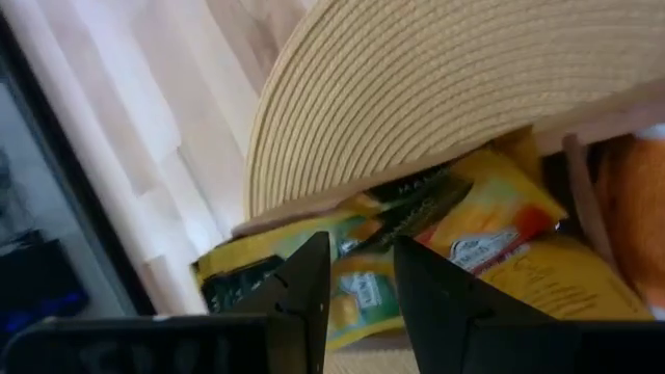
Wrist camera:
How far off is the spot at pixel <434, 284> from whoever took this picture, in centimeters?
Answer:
Approx. 7.5 cm
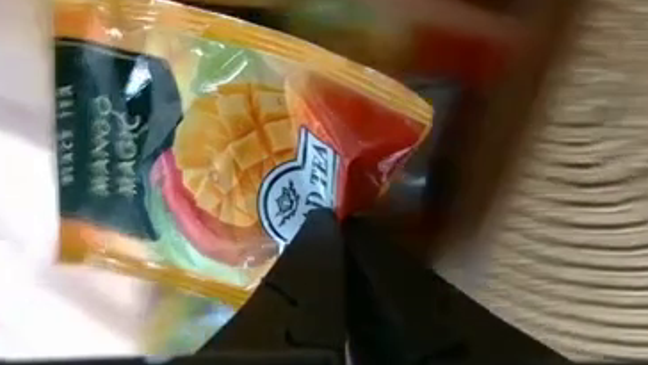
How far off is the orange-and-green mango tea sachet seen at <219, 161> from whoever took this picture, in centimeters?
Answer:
Approx. 11.4 cm
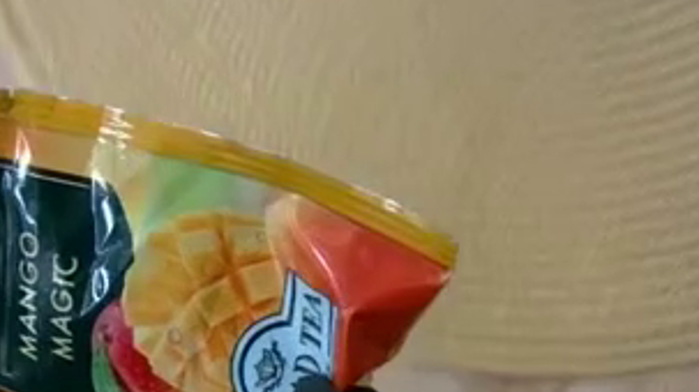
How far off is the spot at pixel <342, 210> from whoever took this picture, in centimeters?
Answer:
Approx. 10.7 cm
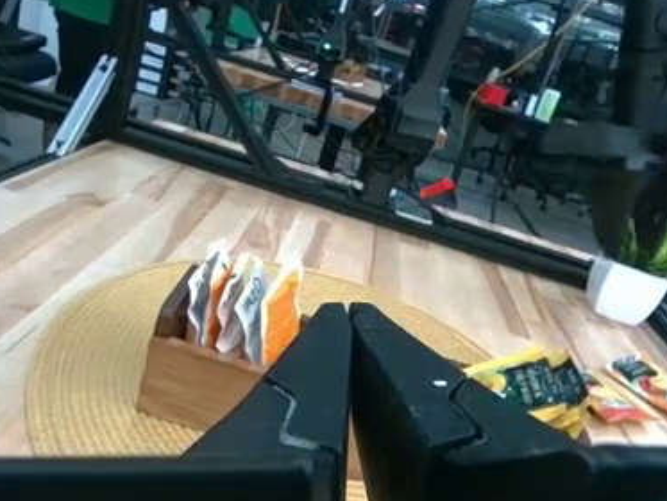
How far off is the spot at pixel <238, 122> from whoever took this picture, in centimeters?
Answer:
Approx. 73.9 cm
